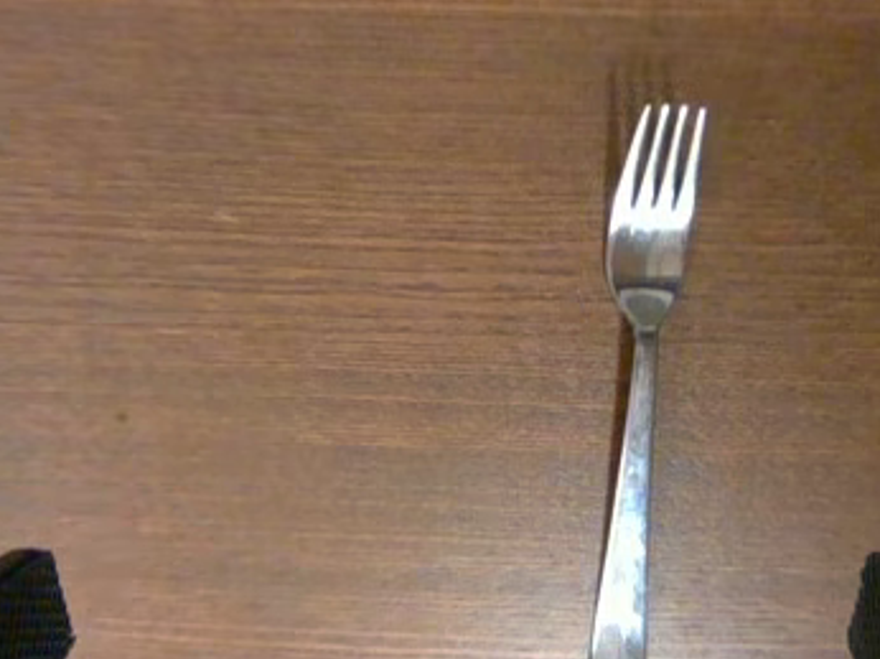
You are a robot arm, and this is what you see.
[request] The long shiny metal handle would end up on which side, right or left, if the picture were turned through 360°?
[reply] right
[request] Taking x to grow rightward, would the offset dx = x_object - x_centre for the long shiny metal handle be negative or positive?
[reply] positive
